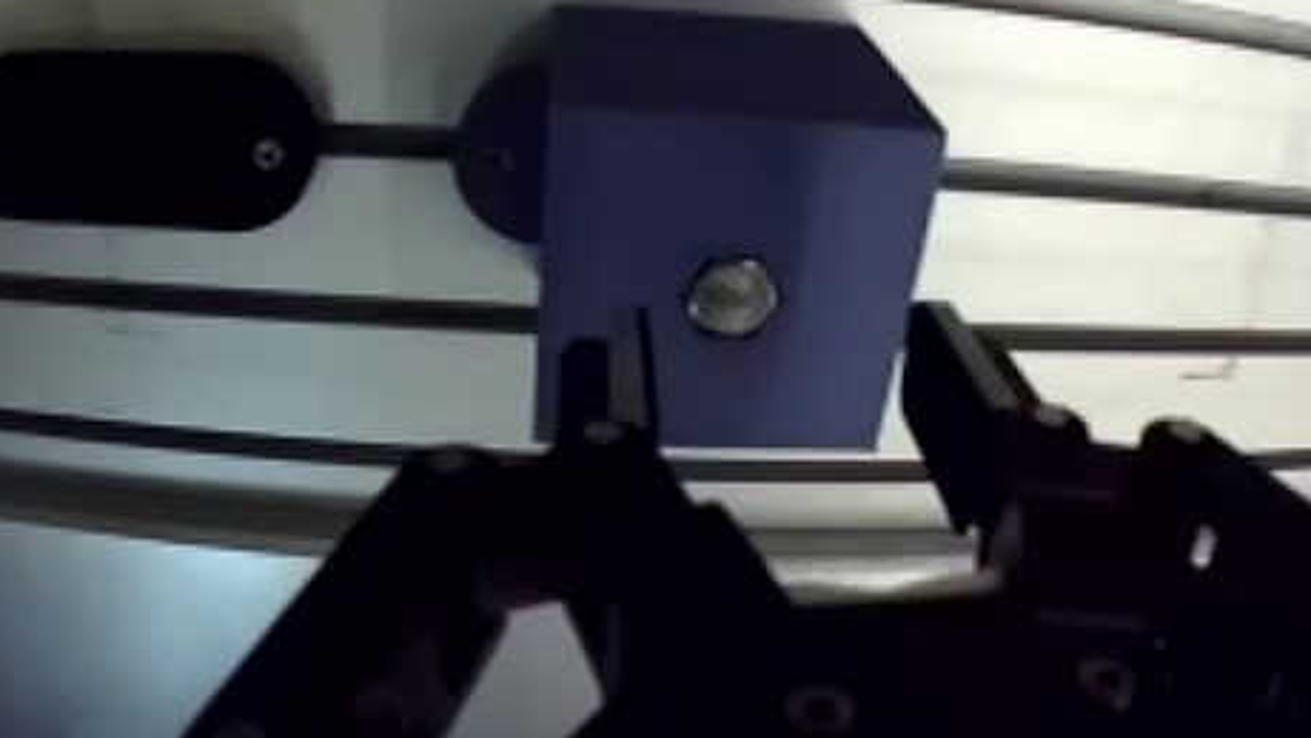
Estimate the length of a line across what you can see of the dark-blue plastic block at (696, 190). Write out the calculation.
Real size ≈ 9.7 cm
Edges: (681, 446), (708, 14)
Size in the image = √((708 − 681)² + (446 − 14)²) = 433 px
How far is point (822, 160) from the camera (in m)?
0.199
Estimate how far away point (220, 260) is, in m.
0.285
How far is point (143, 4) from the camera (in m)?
0.252
